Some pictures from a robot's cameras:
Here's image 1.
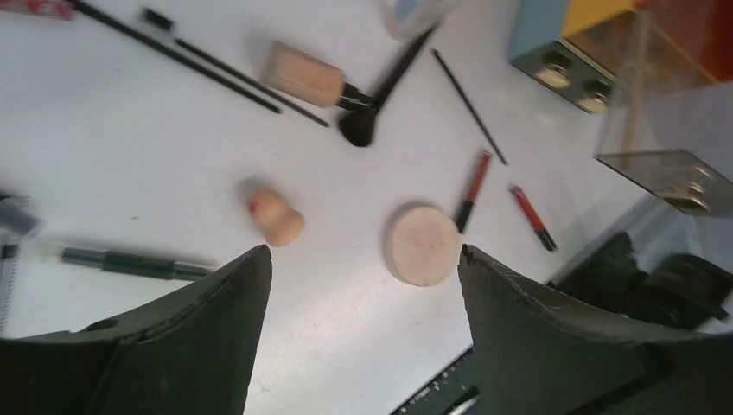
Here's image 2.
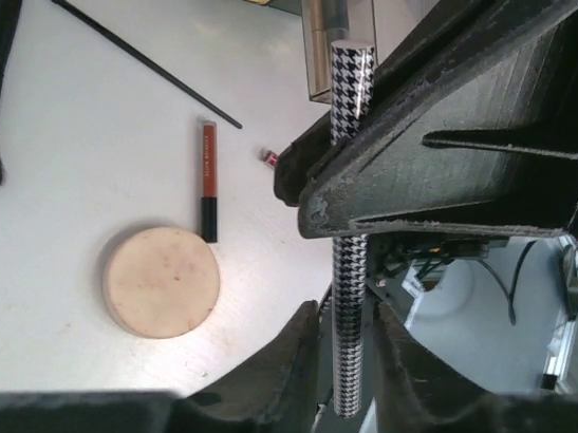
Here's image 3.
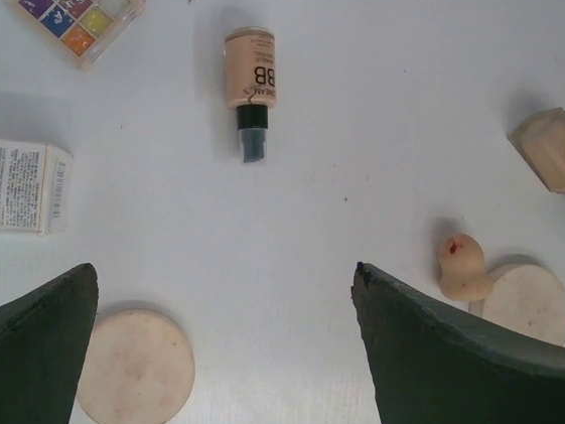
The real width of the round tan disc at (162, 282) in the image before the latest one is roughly 3.5 inches.
